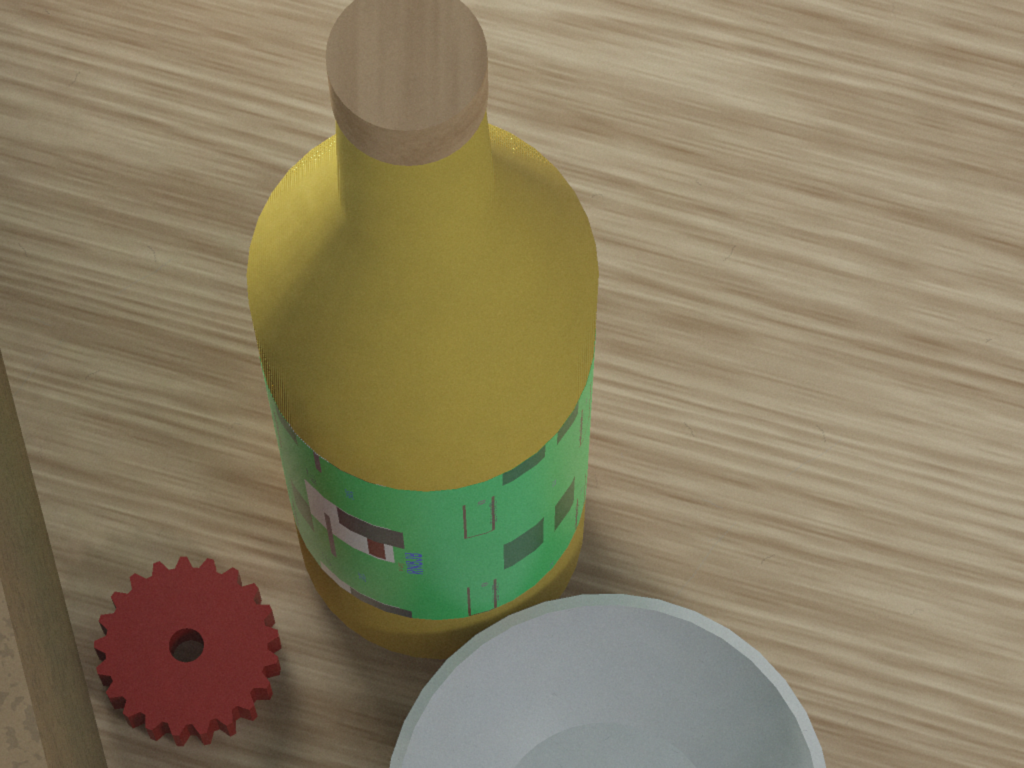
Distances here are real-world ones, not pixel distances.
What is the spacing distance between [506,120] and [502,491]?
0.663 feet

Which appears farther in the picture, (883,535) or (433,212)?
(883,535)

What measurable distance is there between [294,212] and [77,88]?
256mm

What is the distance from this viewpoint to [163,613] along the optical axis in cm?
92.1

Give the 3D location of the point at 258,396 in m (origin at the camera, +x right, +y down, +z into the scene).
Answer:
(-0.068, 0.003, 0.954)

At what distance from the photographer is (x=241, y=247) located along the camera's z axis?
968mm

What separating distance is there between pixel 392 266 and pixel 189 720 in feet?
0.76

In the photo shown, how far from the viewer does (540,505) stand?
83.3 centimetres

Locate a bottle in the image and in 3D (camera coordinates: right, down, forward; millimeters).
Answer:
[426,340], at (-18, -9, 731)

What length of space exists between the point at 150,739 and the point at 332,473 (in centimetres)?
15.5

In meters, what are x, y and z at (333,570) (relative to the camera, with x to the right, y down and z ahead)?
(-0.044, 0.046, 0.886)

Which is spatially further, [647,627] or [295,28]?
[295,28]

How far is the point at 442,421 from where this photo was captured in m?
0.75

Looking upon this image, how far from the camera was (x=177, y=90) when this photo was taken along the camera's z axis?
98.3 centimetres

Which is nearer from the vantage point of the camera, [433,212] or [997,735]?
[433,212]

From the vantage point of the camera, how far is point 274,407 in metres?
0.80

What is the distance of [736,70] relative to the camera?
984mm

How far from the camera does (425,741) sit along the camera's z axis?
35.31 inches
